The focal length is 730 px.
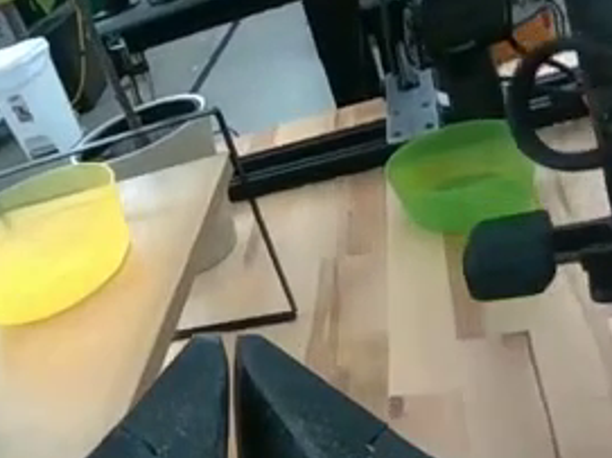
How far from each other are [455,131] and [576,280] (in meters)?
0.207

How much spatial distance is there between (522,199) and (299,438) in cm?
56.3

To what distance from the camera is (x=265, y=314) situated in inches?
23.27

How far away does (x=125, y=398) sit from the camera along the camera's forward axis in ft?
1.006

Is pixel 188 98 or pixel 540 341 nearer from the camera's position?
pixel 540 341

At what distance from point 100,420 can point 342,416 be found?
24.4 cm

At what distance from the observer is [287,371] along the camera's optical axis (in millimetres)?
93

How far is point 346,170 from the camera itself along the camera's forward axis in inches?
29.94

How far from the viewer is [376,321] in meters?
0.545

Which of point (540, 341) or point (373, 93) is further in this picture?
point (373, 93)

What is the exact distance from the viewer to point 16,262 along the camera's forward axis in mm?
399

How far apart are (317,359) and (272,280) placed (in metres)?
0.121

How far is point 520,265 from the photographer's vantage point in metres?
0.361

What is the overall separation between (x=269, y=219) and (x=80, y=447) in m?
0.457

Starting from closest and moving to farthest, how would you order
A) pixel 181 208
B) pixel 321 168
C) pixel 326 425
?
1. pixel 326 425
2. pixel 181 208
3. pixel 321 168

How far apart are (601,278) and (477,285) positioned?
0.171 ft

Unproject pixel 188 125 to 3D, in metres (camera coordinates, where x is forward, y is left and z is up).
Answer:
(0.601, 0.098, 0.086)

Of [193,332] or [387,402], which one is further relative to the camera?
[193,332]

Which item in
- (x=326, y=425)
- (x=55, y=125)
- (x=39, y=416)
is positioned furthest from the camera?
(x=55, y=125)

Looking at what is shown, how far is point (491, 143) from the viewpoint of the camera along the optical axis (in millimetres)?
684

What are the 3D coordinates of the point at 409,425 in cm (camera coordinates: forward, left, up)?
(45.4, -5.9, -11.7)

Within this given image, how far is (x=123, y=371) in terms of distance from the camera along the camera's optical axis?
0.325 meters

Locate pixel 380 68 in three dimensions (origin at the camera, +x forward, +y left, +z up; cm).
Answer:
(111.5, -10.3, 23.5)
